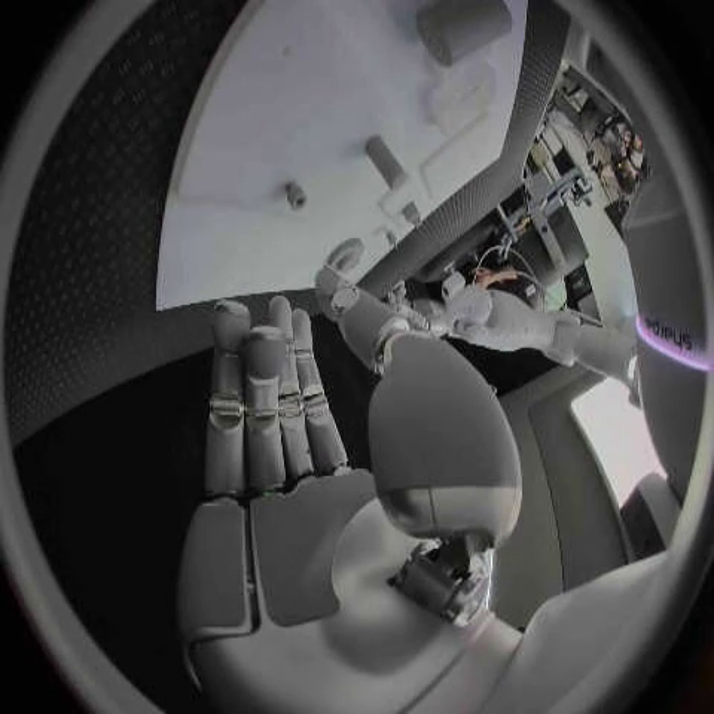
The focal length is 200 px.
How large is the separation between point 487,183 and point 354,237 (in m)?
0.366

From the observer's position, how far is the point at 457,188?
287 mm

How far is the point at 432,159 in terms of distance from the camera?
0.187 m

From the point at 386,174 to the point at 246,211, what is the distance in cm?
11.0

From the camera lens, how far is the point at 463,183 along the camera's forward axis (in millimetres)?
280

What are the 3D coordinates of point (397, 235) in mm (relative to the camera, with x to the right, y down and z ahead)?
(89, -186, 352)

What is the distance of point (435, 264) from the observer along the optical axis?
4.383 feet

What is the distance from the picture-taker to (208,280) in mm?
158

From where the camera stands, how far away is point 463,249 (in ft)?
4.046

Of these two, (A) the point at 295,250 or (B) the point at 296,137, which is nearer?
(B) the point at 296,137

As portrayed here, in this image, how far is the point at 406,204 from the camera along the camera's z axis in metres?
0.256

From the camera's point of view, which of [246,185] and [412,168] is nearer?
[246,185]

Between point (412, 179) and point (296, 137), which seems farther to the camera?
point (412, 179)

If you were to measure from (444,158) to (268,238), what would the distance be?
9.02 inches

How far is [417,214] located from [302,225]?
0.558 ft

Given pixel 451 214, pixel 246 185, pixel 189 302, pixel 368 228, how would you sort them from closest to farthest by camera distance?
pixel 246 185 → pixel 189 302 → pixel 368 228 → pixel 451 214

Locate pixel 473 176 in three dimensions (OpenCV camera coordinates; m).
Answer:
(0.234, -0.276, 0.280)

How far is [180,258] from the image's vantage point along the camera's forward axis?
11.4cm

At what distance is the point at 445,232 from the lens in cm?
52.2

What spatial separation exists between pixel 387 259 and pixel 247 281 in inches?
13.50

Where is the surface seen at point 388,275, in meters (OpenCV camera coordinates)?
(0.117, -0.202, 0.601)

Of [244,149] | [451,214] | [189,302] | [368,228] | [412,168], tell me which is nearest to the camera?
[244,149]

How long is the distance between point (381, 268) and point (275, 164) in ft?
1.333
